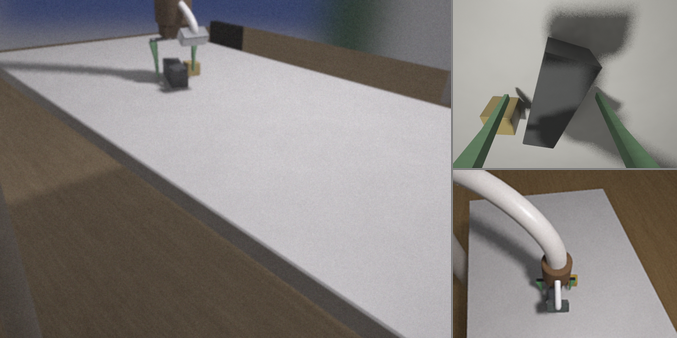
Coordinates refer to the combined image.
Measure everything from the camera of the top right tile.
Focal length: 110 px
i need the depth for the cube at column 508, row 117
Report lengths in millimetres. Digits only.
104

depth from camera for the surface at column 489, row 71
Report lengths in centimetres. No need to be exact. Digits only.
10

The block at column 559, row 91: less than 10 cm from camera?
yes

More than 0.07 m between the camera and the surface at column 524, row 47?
yes

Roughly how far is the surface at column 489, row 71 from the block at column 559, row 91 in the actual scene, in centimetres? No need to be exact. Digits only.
8

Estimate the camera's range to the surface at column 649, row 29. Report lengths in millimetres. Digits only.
96

